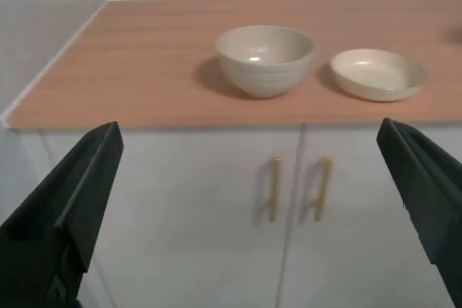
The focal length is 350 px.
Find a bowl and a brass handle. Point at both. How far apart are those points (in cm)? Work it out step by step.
Bowl: at (266, 53), depth ≈ 56.2 cm
Brass handle: at (328, 158), depth ≈ 54.2 cm
Gap in the image plane ≈ 19.3 cm
Depth gap = 56.2 - 54.2 = 2.0 cm
Straight-line distance = √(gap in the image plane² + depth gap²) = √(19.3² + 2.0²) = 19.4 cm
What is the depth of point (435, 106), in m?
0.49
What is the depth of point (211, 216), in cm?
63.8
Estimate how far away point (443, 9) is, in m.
0.87
